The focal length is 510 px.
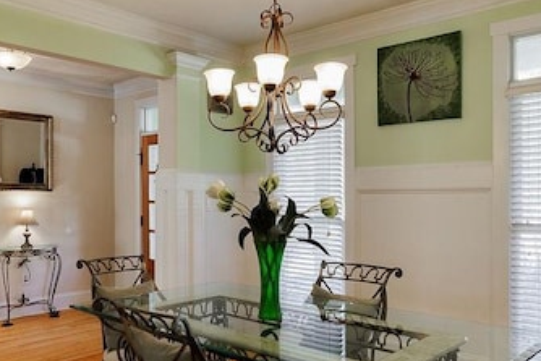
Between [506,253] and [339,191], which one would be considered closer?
[506,253]

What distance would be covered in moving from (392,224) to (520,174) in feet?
2.95

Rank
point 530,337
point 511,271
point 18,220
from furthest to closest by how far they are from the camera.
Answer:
point 18,220
point 511,271
point 530,337

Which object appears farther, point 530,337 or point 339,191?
point 339,191

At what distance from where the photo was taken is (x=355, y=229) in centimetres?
421

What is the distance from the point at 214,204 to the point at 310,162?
0.91 meters

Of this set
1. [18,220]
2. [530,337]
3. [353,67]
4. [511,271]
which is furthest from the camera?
[18,220]

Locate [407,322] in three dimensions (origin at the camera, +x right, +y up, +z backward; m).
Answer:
(0.63, -0.68, -2.53)

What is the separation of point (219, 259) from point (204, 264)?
21 cm

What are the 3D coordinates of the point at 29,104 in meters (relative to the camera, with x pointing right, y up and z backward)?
(-2.72, 0.86, -5.48)

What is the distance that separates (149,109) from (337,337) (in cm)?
454

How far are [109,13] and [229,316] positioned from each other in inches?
95.0

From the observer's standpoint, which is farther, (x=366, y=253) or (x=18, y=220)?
(x=18, y=220)

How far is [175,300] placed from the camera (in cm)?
289

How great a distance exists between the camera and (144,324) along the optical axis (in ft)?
6.27

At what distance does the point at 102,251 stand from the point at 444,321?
15.4 feet

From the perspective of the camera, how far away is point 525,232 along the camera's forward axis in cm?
357

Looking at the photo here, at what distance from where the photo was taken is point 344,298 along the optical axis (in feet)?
9.82

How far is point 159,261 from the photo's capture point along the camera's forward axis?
433cm

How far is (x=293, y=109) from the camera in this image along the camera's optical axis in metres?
4.66

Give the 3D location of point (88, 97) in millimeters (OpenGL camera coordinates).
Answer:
(-2256, 1018, -6089)

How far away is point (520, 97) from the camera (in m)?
3.59

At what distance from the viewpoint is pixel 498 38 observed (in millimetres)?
3676
